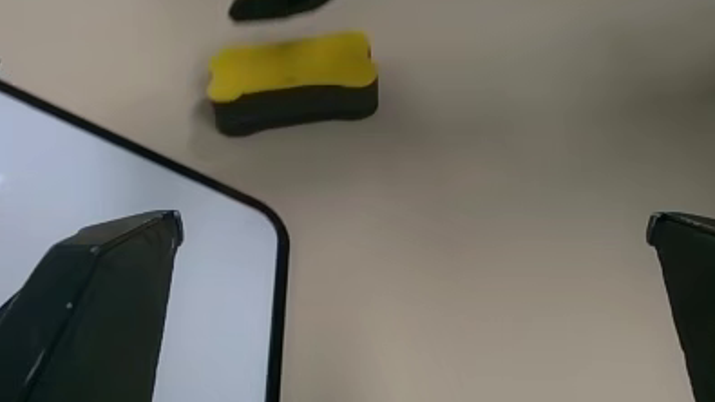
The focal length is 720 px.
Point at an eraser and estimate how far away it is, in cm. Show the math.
Location: (292, 84)
Edges: (206, 96), (375, 70)
Span in pixels = √((375 − 206)² + (96 − 70)²) = 171 px
Real span ≈ 6.7 cm
Depth = focal length × real span / span in pixels = 720 × 6.7 / 171 = 28.2 cm
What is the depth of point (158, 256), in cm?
9.3
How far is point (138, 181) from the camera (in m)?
0.231
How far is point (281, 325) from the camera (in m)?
0.217
